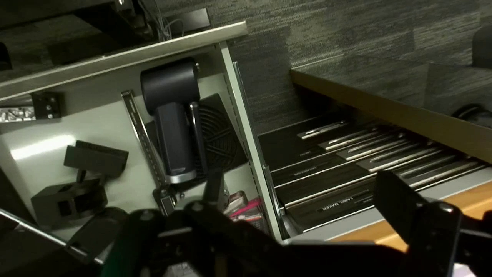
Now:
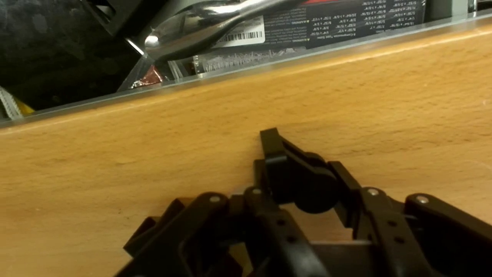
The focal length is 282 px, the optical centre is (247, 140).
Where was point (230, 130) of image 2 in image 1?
out of view
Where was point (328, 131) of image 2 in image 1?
out of view
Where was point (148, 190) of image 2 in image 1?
out of view
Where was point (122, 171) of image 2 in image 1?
out of view
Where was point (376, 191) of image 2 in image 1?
on the gripper
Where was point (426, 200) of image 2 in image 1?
on the gripper
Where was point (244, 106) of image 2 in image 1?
out of view
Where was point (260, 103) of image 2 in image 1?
out of view
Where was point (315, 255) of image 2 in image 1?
on the gripper
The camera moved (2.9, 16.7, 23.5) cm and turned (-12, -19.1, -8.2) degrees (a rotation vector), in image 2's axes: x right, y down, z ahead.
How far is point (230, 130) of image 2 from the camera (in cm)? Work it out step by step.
Same point in image 1: out of view, so can't triangulate
Estimated depth ~ 17.3 cm
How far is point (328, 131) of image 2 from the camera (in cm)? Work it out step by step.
Same point in image 1: out of view, so can't triangulate
Estimated depth ~ 16.2 cm
